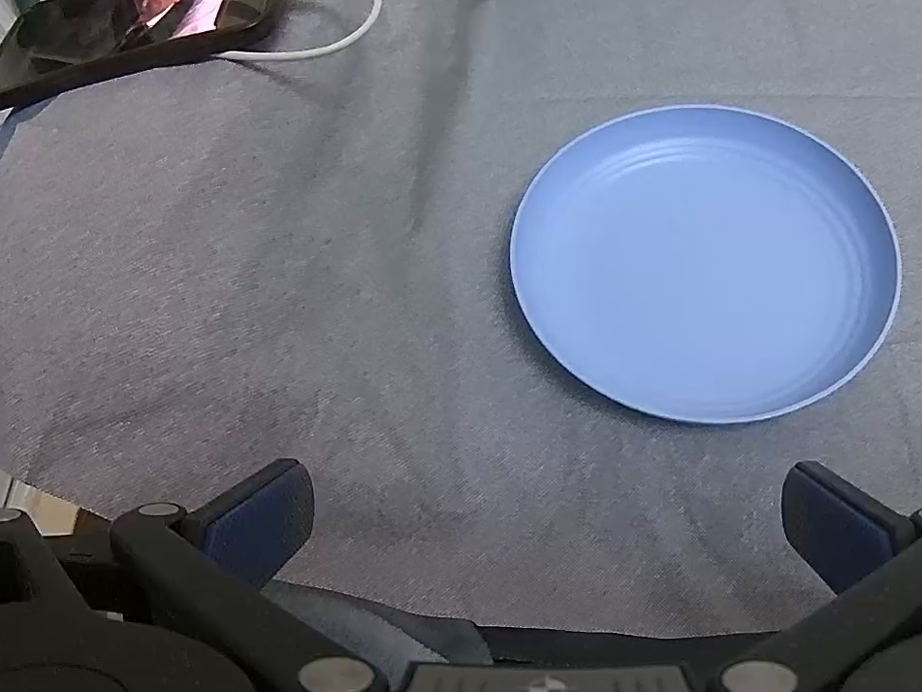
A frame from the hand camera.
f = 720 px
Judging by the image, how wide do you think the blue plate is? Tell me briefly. Best guess: 19.7 cm.
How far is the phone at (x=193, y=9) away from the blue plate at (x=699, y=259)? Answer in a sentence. They're about 27.9 cm apart.
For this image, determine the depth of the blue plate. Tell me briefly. Roughly 37.1 cm from the viewpoint.
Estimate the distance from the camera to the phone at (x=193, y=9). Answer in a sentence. The phone at (x=193, y=9) sits about 28.0 cm away.
